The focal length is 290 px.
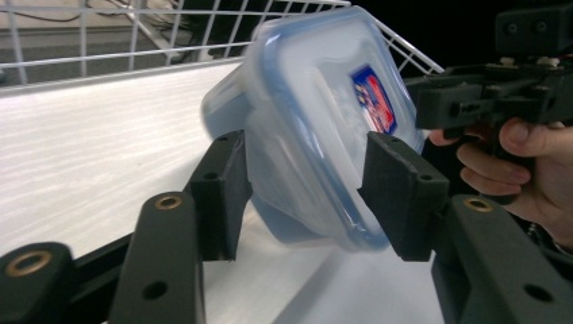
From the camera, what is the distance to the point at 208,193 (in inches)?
3.14

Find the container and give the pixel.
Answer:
[318, 115]

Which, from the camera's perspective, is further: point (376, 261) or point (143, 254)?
point (376, 261)

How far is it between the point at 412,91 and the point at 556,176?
11.7 cm

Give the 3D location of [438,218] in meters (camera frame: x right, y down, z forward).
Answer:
(0.041, 0.015, 0.079)

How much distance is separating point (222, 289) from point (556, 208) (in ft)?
0.974

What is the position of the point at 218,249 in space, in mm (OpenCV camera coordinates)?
(-20, 25, 85)

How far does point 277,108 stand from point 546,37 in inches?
7.83

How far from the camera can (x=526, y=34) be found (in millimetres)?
208

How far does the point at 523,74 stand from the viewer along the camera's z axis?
19.6 centimetres

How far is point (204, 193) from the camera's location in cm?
8.0

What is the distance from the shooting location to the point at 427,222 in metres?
0.083

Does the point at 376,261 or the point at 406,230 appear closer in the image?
the point at 406,230

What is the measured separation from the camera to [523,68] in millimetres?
201

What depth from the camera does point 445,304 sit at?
7.3cm

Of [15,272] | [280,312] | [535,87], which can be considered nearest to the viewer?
[15,272]

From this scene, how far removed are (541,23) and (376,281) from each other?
0.337m

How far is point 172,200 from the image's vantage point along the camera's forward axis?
7.7 cm
